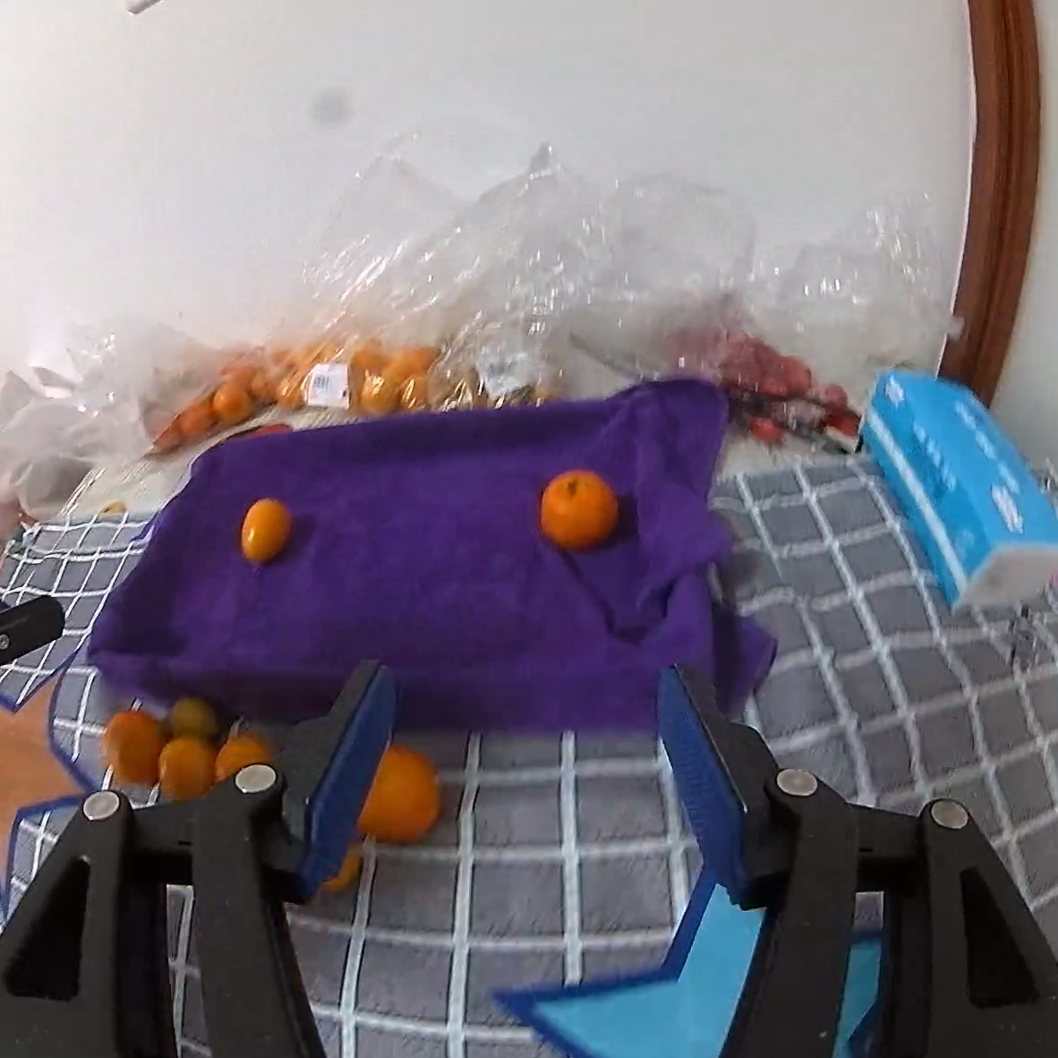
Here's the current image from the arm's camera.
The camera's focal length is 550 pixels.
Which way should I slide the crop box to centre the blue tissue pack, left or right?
right
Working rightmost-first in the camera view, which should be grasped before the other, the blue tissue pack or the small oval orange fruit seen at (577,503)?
the blue tissue pack
